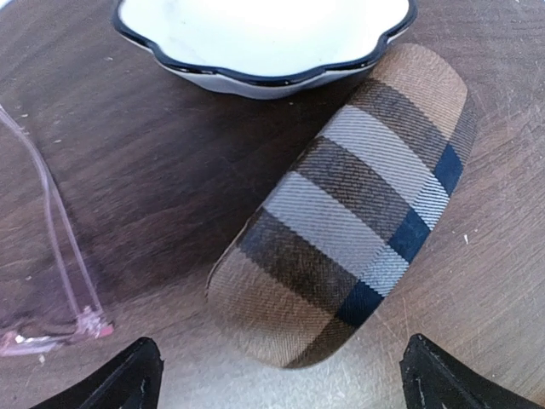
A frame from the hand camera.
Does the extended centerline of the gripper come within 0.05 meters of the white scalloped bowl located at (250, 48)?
No.
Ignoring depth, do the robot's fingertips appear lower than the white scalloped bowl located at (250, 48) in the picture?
Yes.
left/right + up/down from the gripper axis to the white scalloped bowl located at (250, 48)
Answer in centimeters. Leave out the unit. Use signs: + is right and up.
-1.5, 10.5
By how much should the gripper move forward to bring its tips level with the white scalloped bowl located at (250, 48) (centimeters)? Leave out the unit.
8.8
